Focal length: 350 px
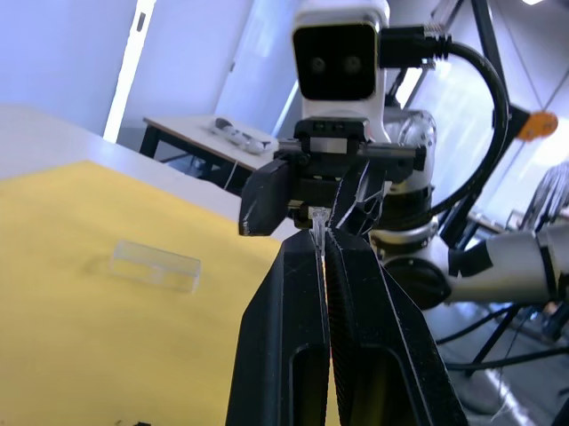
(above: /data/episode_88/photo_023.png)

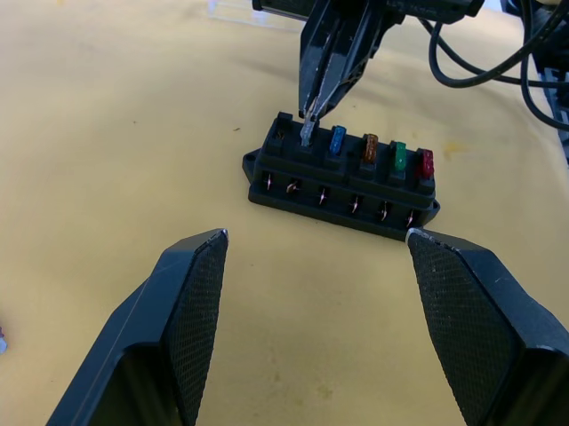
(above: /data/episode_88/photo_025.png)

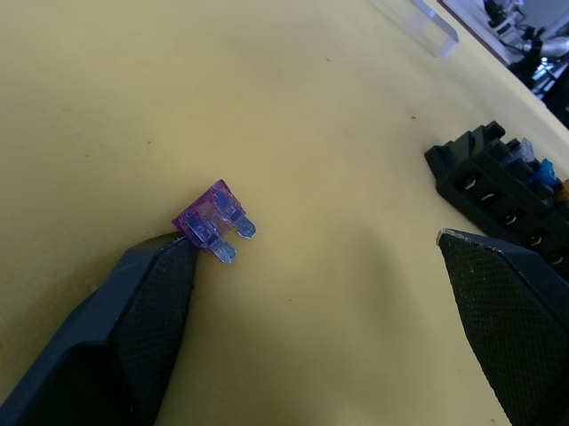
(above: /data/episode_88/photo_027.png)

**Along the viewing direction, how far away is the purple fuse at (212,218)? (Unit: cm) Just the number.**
9

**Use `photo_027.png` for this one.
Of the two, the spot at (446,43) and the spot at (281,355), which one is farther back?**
spot at (446,43)

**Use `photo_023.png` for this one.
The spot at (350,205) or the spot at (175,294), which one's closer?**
spot at (350,205)

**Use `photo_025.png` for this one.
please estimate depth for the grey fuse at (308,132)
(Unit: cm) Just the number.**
18

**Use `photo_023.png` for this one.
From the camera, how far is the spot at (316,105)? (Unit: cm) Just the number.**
19

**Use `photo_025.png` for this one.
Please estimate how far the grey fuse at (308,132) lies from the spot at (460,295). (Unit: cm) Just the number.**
12

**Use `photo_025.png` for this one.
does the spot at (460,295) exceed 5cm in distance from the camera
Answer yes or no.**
yes

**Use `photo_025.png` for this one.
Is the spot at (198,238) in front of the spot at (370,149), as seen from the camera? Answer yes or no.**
yes

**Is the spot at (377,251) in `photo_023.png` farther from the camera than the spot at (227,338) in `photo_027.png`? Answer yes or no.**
yes

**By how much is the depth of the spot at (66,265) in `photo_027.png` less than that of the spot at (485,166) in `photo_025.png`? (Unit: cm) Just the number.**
16

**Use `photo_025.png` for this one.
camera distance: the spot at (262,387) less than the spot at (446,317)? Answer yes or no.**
no

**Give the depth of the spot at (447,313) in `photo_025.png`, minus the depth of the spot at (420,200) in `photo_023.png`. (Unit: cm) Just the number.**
-23

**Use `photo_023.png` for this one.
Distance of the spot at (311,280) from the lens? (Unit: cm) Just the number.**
7

